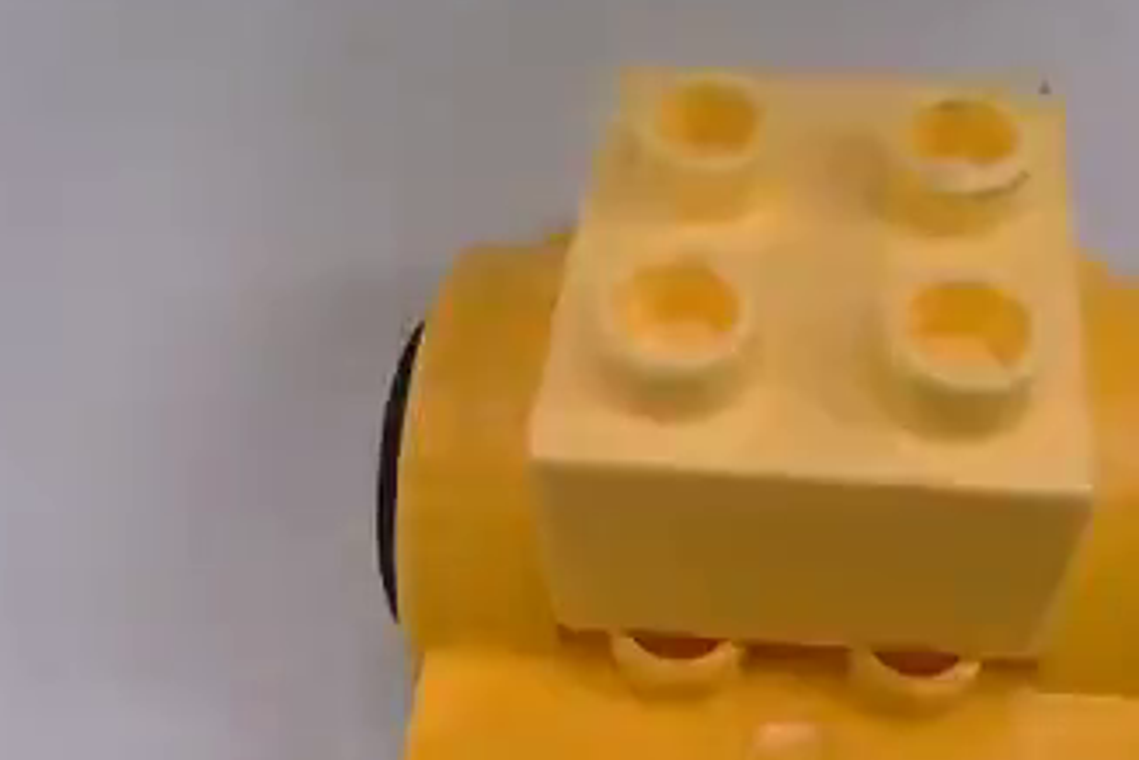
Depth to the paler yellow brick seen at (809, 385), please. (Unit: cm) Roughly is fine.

approx. 8 cm

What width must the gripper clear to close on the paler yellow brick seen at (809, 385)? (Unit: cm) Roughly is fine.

approx. 3 cm

